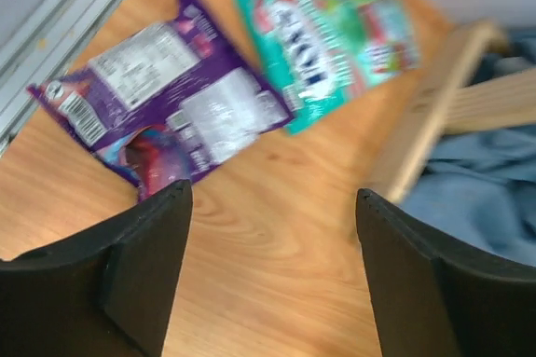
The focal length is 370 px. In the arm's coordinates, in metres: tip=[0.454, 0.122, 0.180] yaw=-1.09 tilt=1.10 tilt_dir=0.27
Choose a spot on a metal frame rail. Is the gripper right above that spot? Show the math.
Metal frame rail: pixel (55, 22)
Where the gripper would land: (197, 200)
Gap right in the image ≈ -0.127 m
Gap up in the image ≈ 0.151 m
Image right, in the arm's axes = (cos(yaw), sin(yaw)) = (cos(-1.09), sin(-1.09)) = (0.462, -0.887)
Image up, in the arm's axes = (-sin(yaw), cos(yaw)) = (0.887, 0.462)
Move = gap right × image right + gap up × image up = -0.127 × (0.462, -0.887) + 0.151 × (0.887, 0.462) = (0.075, 0.182) m
New position = tip + move = (0.454, 0.122) + (0.075, 0.182) = (0.529, 0.304) m
Length of the move = √(0.075² + 0.182²) = 0.197 m
Lined up (within 0.02 m)? 0.197 ≥ 0.02, so no
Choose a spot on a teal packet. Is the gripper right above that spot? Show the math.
Teal packet: pixel (329, 31)
Where the gripper would land: (197, 200)
Gap right in the image ≈ 0.107 m
Gap up in the image ≈ 0.158 m
Image right, in the arm's axes = (cos(yaw), sin(yaw)) = (cos(-1.09), sin(-1.09)) = (0.462, -0.887)
Image up, in the arm's axes = (-sin(yaw), cos(yaw)) = (0.887, 0.462)
Move = gap right × image right + gap up × image up = 0.107 × (0.462, -0.887) + 0.158 × (0.887, 0.462) = (0.190, -0.022) m
New position = tip + move = (0.454, 0.122) + (0.190, -0.022) = (0.644, 0.100) m
Length of the move = √(0.190² + (-0.022)²) = 0.191 m
Lined up (within 0.02 m)? 0.191 ≥ 0.02, so no
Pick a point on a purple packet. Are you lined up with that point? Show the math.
Purple packet: pixel (161, 105)
Where the gripper would land: (197, 200)
Gap right in the image ≈ -0.037 m
Gap up in the image ≈ 0.063 m
Image right, in the arm's axes = (cos(yaw), sin(yaw)) = (cos(-1.09), sin(-1.09)) = (0.462, -0.887)
Image up, in the arm's axes = (-sin(yaw), cos(yaw)) = (0.887, 0.462)
Move = gap right × image right + gap up × image up = -0.037 × (0.462, -0.887) + 0.063 × (0.887, 0.462) = (0.039, 0.062) m
New position = tip + move = (0.454, 0.122) + (0.039, 0.062) = (0.493, 0.184) m
Length of the move = √(0.039² + 0.062²) = 0.073 m
Lined up (within 0.02 m)? 0.073 ≥ 0.02, so no
